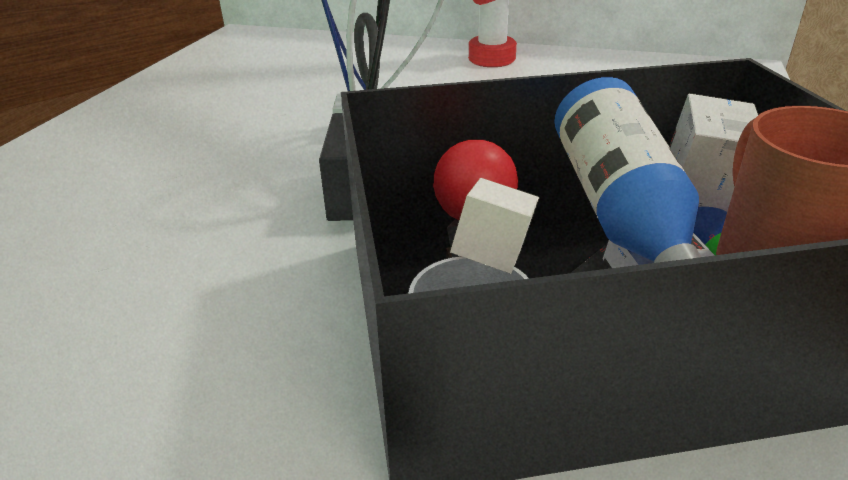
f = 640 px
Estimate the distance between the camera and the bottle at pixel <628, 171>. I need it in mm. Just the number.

450

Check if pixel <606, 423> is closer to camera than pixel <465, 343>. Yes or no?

No.

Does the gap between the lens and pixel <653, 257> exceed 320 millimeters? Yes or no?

Yes.

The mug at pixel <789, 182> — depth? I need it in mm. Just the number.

404

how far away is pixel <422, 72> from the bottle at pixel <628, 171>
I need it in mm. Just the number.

707

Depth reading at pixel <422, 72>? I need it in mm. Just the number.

1099

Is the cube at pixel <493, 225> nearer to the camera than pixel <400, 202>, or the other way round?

cube at pixel <493, 225>

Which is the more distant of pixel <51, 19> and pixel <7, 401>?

pixel <51, 19>

